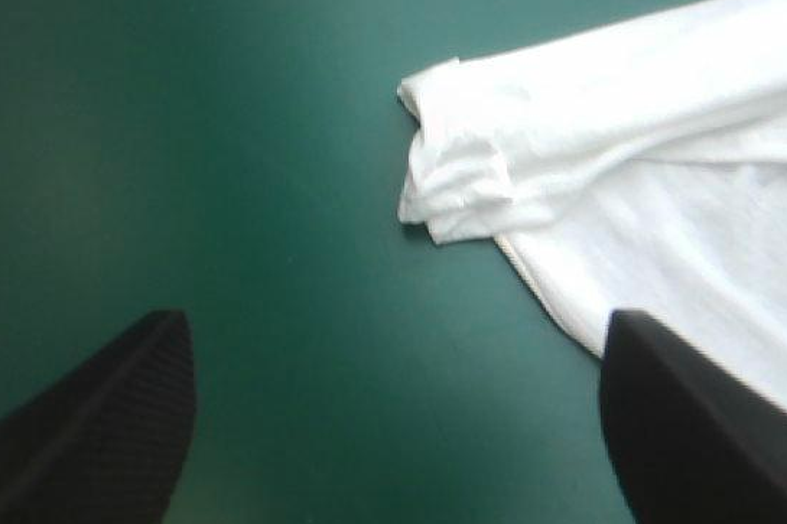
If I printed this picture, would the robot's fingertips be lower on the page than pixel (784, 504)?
No.

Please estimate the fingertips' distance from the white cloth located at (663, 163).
About 29.4 cm.

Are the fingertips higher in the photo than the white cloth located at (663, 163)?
No.

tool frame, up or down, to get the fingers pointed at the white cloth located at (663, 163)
Down.

